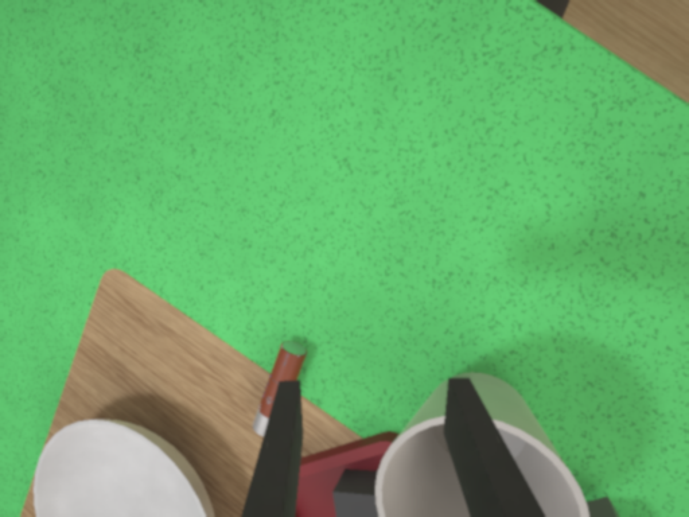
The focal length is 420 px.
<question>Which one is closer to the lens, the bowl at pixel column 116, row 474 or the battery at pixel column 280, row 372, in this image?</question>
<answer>battery</answer>
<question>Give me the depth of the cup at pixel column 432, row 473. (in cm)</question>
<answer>23.7</answer>
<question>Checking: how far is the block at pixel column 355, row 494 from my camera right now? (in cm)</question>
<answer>25.4</answer>
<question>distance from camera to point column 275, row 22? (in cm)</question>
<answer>26.3</answer>
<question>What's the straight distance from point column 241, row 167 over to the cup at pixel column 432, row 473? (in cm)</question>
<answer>22.5</answer>
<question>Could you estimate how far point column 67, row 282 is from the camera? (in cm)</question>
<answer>34.8</answer>
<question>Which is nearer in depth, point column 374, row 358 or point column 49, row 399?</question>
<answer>point column 374, row 358</answer>
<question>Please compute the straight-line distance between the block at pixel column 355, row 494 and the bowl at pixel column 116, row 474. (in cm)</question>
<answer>22.5</answer>
